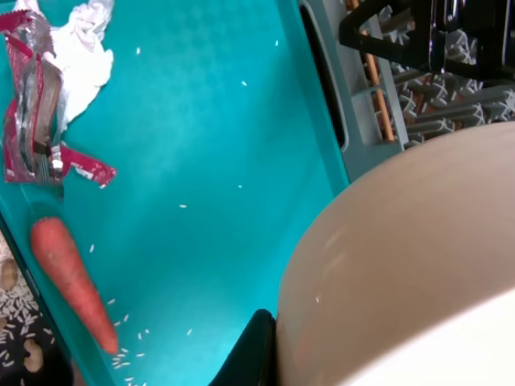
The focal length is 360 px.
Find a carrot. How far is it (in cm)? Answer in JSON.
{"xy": [53, 247], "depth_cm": 27.2}
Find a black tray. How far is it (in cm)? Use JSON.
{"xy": [51, 382], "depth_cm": 29.9}
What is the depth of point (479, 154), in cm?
7.1
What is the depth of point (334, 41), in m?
0.334
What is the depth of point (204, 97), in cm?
33.7
